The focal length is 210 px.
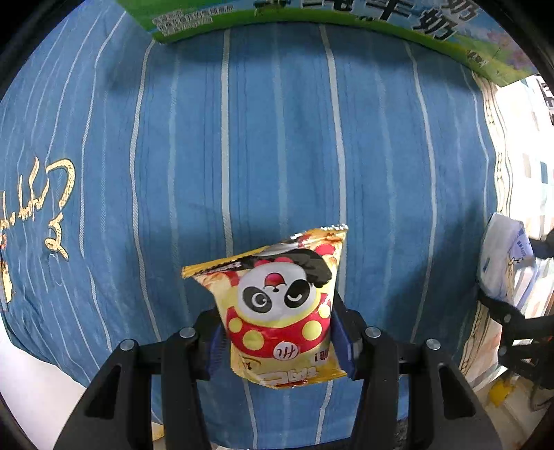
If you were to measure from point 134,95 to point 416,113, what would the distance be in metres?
0.223

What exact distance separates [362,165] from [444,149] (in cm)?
8.1

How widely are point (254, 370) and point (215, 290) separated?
0.045 m

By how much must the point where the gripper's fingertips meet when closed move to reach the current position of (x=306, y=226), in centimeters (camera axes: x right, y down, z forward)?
(1.8, -4.0, 0.3)

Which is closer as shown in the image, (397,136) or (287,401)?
(397,136)

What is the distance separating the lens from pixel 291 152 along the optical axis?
126 mm

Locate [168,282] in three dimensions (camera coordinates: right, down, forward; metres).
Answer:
(-0.082, 0.035, 0.139)

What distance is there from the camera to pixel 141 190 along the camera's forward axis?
0.127m

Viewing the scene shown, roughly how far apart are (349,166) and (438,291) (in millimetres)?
132

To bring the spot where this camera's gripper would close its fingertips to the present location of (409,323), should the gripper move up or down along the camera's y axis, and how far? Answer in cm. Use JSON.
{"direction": "down", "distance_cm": 4.1}

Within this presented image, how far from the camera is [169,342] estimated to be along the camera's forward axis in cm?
6.8

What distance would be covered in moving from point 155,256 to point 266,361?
0.107 meters

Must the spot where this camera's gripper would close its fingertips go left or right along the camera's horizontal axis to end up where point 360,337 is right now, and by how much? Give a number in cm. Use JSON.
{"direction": "right", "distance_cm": 3.3}

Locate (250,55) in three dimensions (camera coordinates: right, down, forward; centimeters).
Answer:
(-2.1, -12.9, 11.1)

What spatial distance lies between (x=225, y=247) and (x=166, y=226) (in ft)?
0.148

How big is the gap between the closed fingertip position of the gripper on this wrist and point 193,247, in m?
0.063

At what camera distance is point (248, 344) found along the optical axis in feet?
0.282

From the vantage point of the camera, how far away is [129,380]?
0.148ft

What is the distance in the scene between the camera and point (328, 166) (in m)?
0.127

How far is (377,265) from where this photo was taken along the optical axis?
13.7 cm

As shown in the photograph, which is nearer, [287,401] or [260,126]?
[260,126]

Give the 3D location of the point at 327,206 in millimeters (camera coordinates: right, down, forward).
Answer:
(31, -18, 131)

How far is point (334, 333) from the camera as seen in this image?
8.8cm

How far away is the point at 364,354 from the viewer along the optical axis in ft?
0.224
